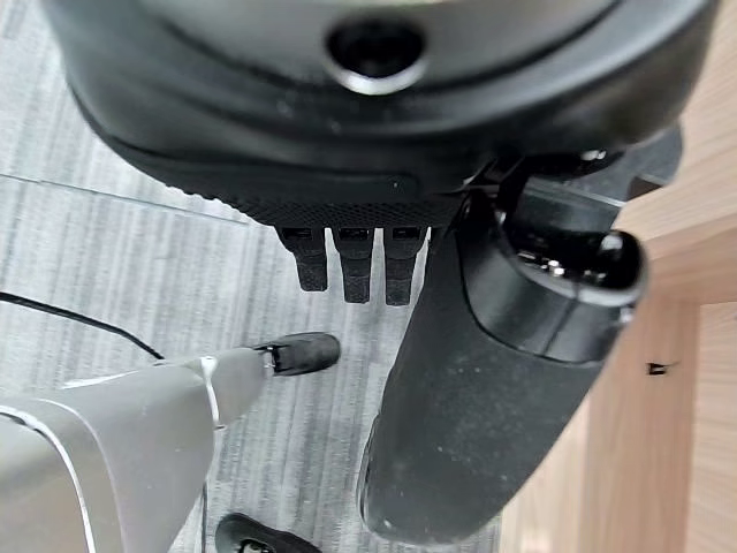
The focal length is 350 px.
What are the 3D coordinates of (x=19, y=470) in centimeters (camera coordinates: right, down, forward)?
(-10.3, 5.1, 9.6)

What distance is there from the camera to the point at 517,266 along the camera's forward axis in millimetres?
52

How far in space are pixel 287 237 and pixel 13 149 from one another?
2.199 feet

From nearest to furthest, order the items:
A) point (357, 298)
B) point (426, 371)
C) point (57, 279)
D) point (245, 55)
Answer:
point (245, 55) < point (426, 371) < point (357, 298) < point (57, 279)

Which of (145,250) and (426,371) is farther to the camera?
(145,250)

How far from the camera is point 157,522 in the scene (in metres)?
0.153

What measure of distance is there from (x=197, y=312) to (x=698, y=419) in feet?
2.570

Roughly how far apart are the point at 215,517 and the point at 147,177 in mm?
520

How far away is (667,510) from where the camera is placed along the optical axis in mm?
525

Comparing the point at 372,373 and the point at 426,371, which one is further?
the point at 372,373

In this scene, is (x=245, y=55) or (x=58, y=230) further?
(x=58, y=230)

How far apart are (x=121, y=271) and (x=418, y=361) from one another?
0.600 meters

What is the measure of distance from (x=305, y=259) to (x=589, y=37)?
0.408ft

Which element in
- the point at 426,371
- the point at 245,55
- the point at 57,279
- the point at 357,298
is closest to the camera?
the point at 245,55

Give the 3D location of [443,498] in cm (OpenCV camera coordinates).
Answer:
(1.3, 4.6, 7.7)

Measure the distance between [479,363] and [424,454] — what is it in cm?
2.7

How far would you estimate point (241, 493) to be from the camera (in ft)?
1.725

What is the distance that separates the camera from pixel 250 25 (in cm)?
4.1

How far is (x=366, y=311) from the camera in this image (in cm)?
57.4

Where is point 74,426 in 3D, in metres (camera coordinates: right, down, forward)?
(-0.114, 0.050, 0.127)

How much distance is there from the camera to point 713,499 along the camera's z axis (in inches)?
19.82

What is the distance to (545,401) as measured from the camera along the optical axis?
0.060 metres

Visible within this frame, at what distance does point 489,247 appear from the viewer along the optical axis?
0.054 metres
